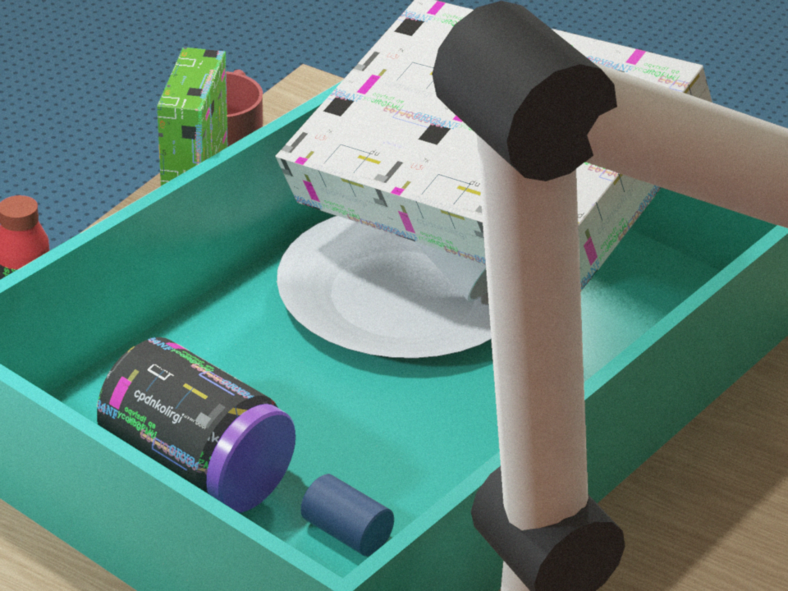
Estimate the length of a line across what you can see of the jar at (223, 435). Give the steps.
Actual size ~ 14.6 cm
Endpoints: (113, 367), (284, 474)
Size in pixels = sqrt((284 - 113)**2 + (474 - 367)**2) = 202 px
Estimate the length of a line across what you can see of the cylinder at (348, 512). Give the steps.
Actual size ~ 3.7 cm
Endpoints: (334, 537), (361, 491)
Size in pixels = sqrt((361 - 334)**2 + (537 - 491)**2) = 53 px
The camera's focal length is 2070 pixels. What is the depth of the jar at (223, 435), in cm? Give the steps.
Distance = focal length * actual size / size in pixels = 2070 * 14.6 / 202 = 149.6 cm
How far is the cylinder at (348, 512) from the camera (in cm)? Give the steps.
Distance = focal length * actual size / size in pixels = 2070 * 3.7 / 53 = 144.5 cm
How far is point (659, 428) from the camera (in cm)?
155.2
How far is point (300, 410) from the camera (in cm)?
158.7
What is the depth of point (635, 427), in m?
1.515
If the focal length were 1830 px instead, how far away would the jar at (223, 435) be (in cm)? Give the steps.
Distance = focal length * actual size / size in pixels = 1830 * 14.6 / 202 = 132.3 cm
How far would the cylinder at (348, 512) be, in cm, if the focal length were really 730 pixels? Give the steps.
Distance = focal length * actual size / size in pixels = 730 * 3.7 / 53 = 51.0 cm
